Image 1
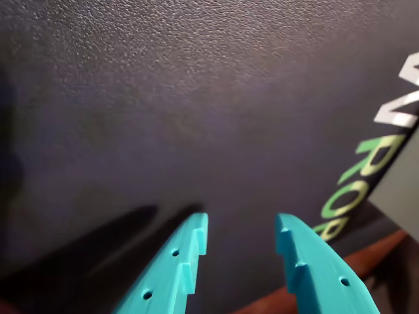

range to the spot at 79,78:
83 millimetres.
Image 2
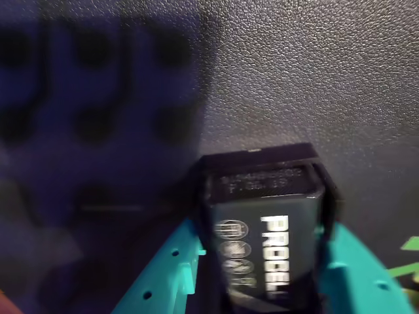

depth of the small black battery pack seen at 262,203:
83 millimetres.
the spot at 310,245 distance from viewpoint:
90 millimetres.
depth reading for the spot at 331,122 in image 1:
148 millimetres.
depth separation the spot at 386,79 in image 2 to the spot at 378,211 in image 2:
32 millimetres.
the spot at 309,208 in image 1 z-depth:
203 millimetres.
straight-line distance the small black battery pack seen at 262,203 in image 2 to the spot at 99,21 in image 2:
88 millimetres.
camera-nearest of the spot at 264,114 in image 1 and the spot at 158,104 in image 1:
The spot at 158,104 in image 1.
